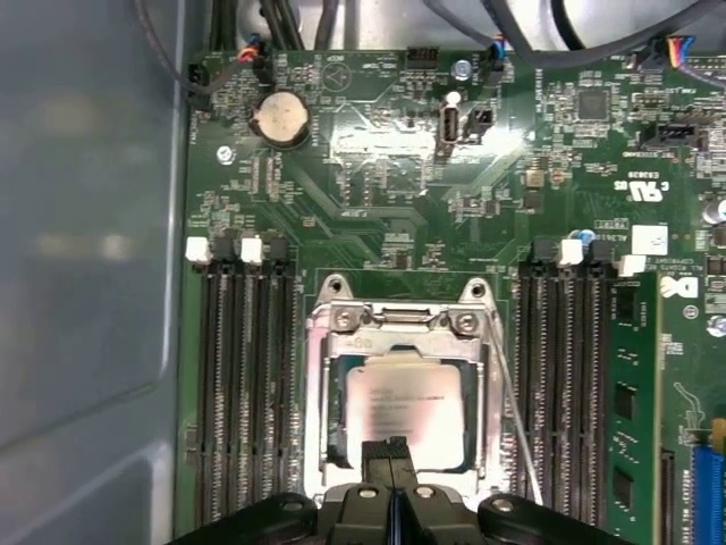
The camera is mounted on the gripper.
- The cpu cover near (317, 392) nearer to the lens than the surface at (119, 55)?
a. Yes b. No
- b.
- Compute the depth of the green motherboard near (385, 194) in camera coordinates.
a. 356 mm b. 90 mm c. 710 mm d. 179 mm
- d.
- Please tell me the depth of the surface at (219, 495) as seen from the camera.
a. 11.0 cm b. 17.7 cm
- b.
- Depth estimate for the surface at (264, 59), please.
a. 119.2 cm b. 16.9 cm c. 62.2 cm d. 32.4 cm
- b.
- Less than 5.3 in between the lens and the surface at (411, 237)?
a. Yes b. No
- b.
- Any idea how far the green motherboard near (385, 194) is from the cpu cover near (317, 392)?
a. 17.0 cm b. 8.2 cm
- b.
